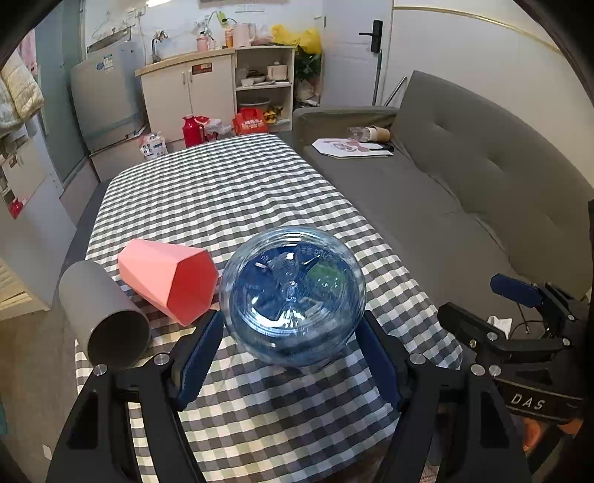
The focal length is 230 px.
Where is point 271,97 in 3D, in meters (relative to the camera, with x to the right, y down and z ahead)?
(-0.147, -1.368, 1.662)

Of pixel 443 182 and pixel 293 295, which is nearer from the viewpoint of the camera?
pixel 293 295

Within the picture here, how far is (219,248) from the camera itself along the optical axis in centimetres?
25.5

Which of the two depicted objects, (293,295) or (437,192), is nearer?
(293,295)

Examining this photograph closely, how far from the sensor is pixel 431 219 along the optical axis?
624 millimetres

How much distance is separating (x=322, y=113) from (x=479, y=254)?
0.85 metres

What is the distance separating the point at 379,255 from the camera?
0.818 feet

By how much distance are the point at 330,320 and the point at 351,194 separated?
65.0cm

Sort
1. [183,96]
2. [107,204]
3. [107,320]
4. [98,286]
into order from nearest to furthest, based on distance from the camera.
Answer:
[98,286] → [107,320] → [107,204] → [183,96]

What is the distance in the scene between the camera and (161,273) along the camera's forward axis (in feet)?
0.52

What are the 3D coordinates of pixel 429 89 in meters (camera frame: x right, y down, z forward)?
(0.622, -0.725, 0.664)

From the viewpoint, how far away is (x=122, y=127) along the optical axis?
1.17 m

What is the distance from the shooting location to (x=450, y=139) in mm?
668

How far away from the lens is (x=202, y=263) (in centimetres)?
18.4

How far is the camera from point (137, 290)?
0.569 feet

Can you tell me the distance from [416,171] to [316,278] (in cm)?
97.2

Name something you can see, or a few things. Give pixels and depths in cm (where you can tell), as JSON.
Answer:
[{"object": "checked desk", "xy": [230, 193], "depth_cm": 32.3}, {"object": "clear blue plastic cup", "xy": [293, 296]}]

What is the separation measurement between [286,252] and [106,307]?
145 mm
